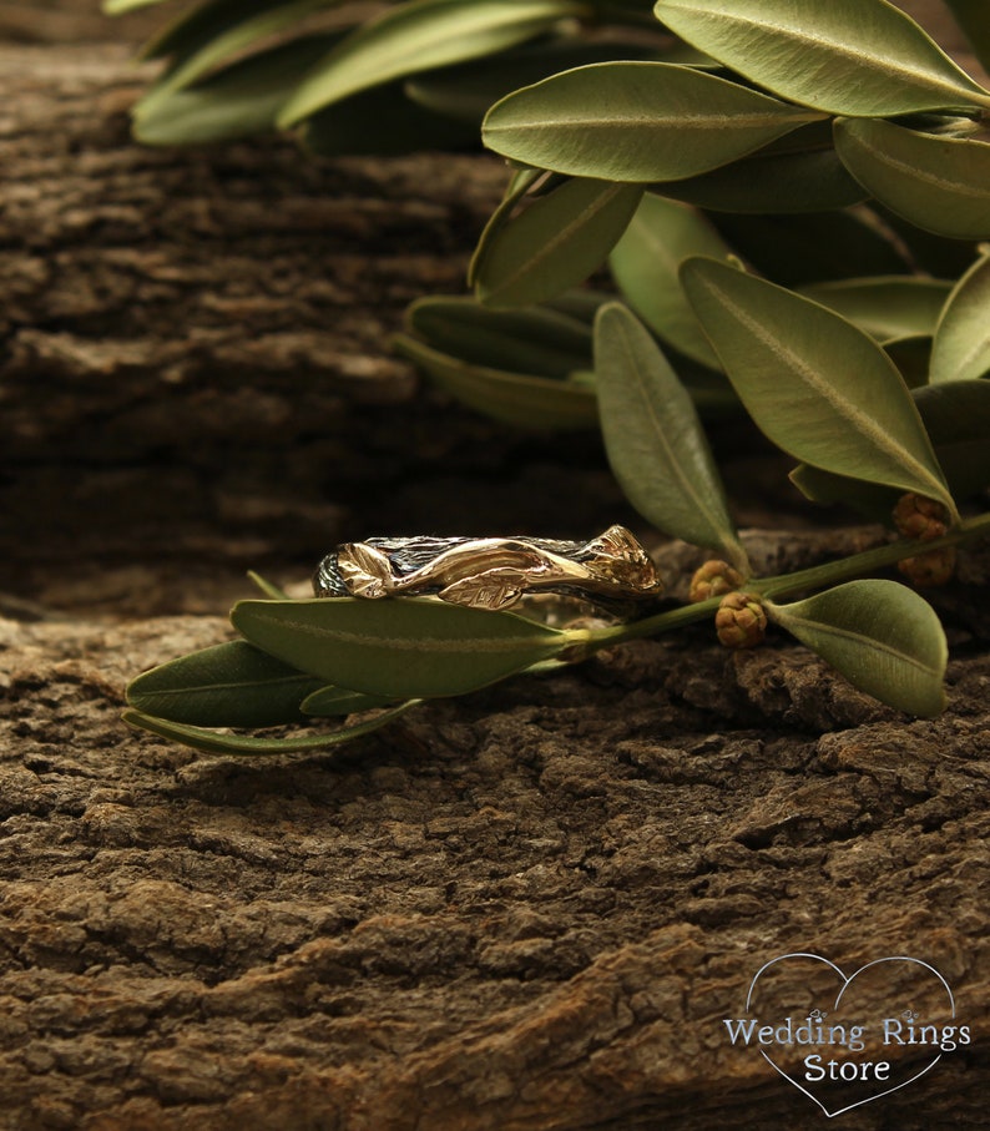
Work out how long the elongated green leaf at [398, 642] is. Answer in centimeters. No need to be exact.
The overall length of the elongated green leaf at [398, 642] works out to 2 cm.
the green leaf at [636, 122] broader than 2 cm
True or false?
False.
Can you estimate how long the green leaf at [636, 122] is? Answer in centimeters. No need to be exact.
The actual length of the green leaf at [636, 122] is close to 2 cm.
